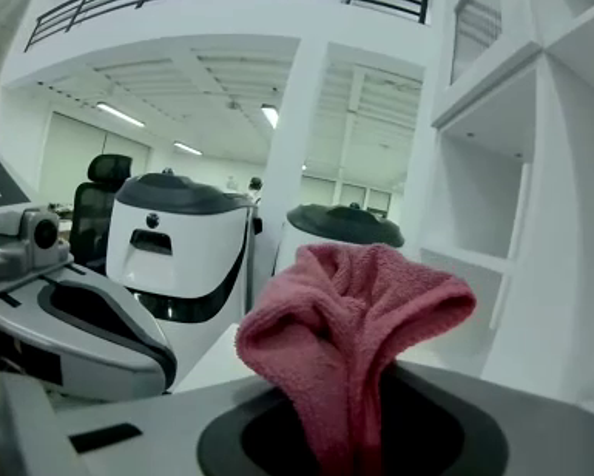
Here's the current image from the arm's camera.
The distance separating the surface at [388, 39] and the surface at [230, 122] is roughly 123.1 inches.
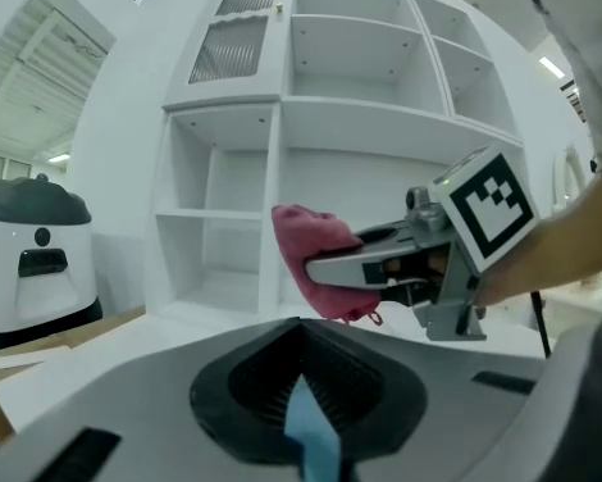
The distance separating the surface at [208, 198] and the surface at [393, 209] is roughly 24.9 inches.
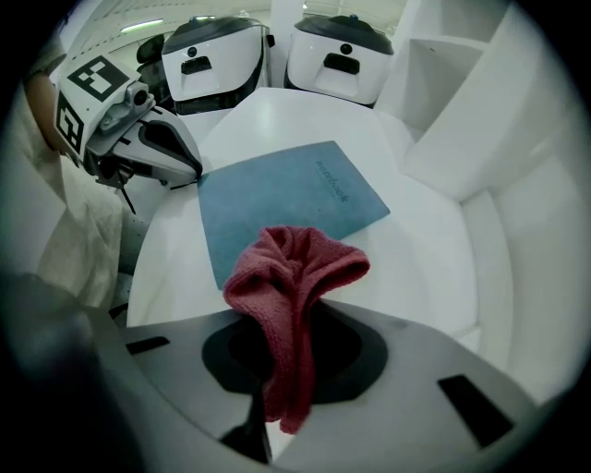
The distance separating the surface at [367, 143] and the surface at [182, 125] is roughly 12.3 inches.
